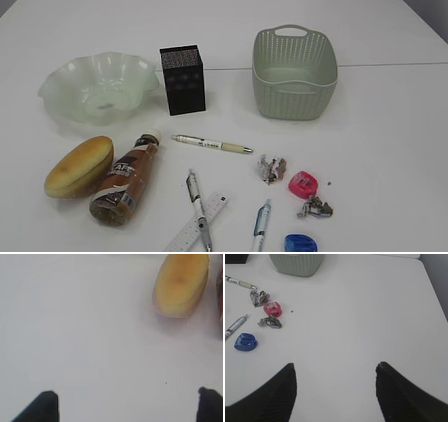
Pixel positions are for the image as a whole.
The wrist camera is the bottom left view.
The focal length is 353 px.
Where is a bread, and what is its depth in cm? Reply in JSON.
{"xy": [180, 278], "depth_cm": 40.5}
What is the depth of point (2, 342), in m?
0.445
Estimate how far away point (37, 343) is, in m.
0.439
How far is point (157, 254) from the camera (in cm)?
52.9
